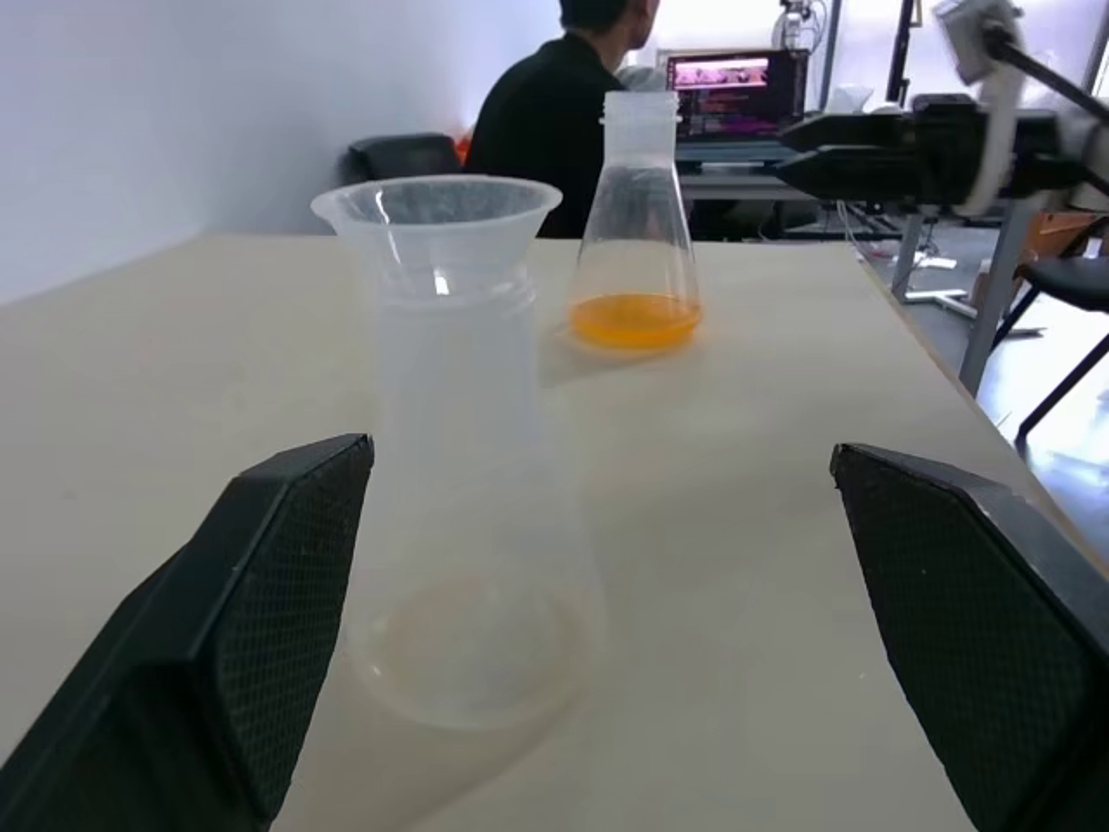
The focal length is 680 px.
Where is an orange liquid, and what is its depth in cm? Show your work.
Location: (626, 321)
Endpoints: (570, 321), (699, 321)
Size in the image = 699 − 570 = 129 px
Actual size ≈ 8.6 cm
Depth = focal length × actual size ÷ size in the image = 680 × 8.6 ÷ 129 = 45.3 cm
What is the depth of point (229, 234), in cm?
82.1
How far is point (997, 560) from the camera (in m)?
0.066
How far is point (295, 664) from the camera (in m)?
0.072
